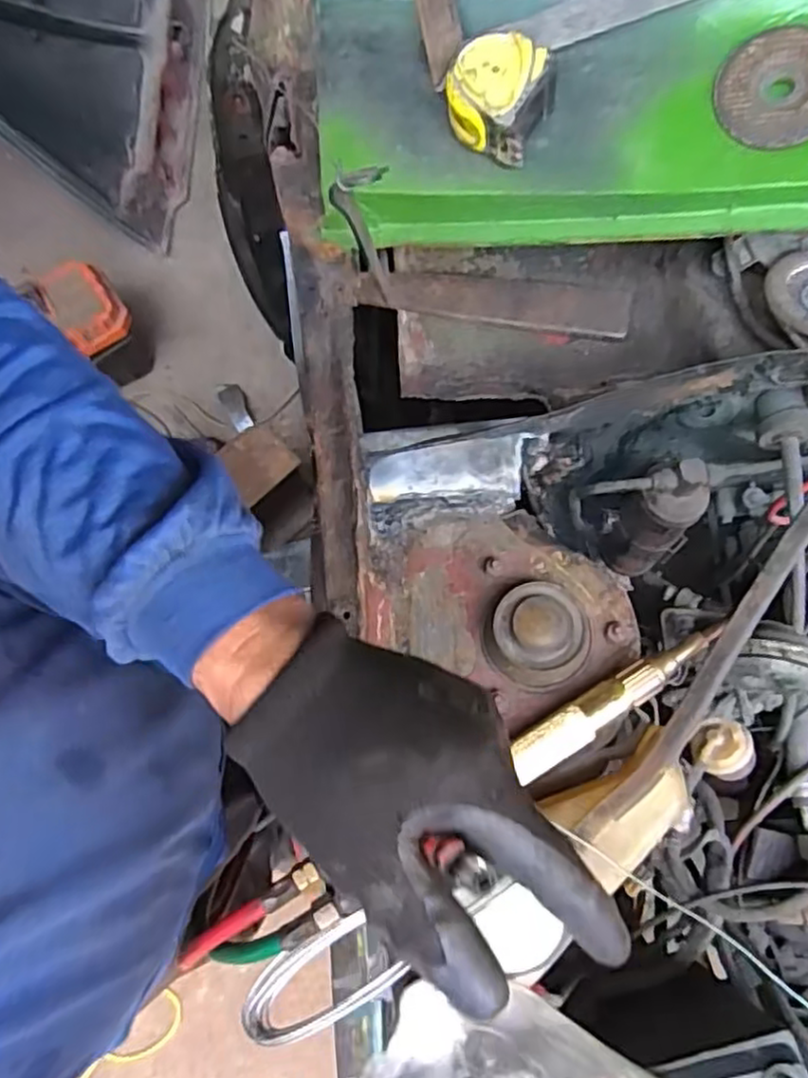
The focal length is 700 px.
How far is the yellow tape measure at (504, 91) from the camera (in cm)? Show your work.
Edges: (503, 30), (503, 167)
Physical span ≈ 9.1 cm
Apparent span = 167 − 30 = 137 px
Depth = focal length × physical span ÷ apparent span = 700 × 9.1 ÷ 137 = 46.5 cm
